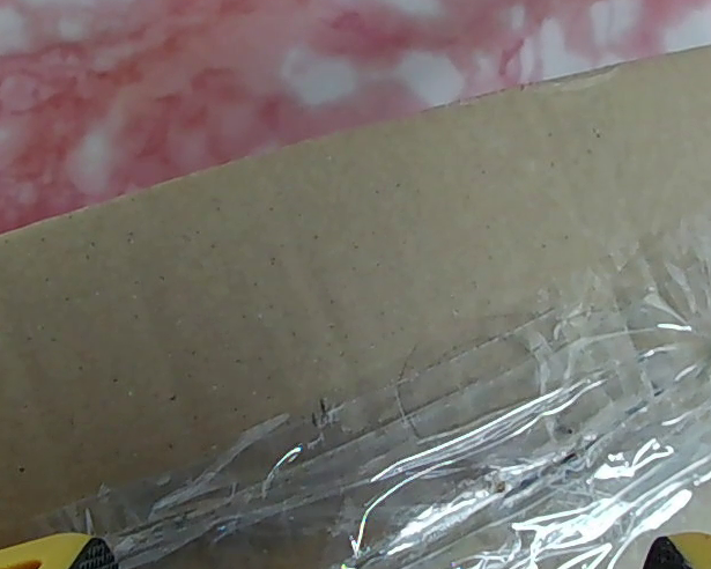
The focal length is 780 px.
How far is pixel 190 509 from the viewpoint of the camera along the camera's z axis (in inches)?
4.40

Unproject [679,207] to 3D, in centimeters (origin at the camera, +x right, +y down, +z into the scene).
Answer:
(6.9, -1.5, 15.7)

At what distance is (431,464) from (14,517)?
67mm

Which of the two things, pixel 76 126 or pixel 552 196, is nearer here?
pixel 552 196

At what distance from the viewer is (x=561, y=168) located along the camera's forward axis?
148 mm

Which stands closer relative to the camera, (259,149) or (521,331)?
(521,331)

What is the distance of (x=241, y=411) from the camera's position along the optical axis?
0.385ft

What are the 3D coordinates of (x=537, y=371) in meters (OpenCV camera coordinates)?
(0.032, 0.016, 0.136)

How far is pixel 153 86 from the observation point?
292mm

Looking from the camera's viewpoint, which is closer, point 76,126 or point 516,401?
point 516,401

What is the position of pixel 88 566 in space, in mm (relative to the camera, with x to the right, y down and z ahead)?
(-32, 35, 86)

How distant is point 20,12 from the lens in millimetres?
276

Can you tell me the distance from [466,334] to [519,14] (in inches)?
11.47

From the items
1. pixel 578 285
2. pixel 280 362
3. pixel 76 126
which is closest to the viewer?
pixel 280 362

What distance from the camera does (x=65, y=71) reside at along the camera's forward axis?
278 mm

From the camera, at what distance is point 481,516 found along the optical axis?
12.7cm

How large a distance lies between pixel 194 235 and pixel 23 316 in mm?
30

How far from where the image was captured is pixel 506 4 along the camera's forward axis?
1.230 ft

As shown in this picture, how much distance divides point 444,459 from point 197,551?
0.043 metres

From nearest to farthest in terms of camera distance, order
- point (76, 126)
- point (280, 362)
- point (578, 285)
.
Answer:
point (280, 362) → point (578, 285) → point (76, 126)

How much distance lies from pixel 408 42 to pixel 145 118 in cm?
12.9

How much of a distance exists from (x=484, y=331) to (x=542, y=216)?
2.6 cm

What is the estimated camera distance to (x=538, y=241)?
0.465 feet
